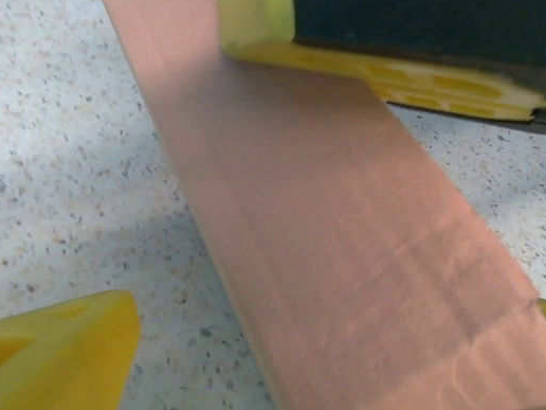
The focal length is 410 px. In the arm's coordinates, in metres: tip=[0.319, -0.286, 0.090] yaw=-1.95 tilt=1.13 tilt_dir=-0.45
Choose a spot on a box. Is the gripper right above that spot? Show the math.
Box: at (317, 228)
Spot straight below the gripper: (312, 314)
Error right in the image ≈ -0.003 m
Error up in the image ≈ 0.007 m
Image right, in the arm's axes = (cos(yaw), sin(yaw)) = (cos(-1.95), sin(-1.95)) = (-0.370, -0.929)
Image up, in the arm's axes = (-sin(yaw), cos(yaw)) = (0.929, -0.370)
Move = error right × image right + error up × image up = -0.003 × (-0.370, -0.929) + 0.007 × (0.929, -0.370) = (0.008, 0.000) m
New position = tip + move = (0.319, -0.286) + (0.008, 0.000) = (0.327, -0.286) m
Distance to move = √(0.008² + 0.000²) = 0.008 m
Lined up (within 0.02 m)? 0.008 < 0.02, so yes
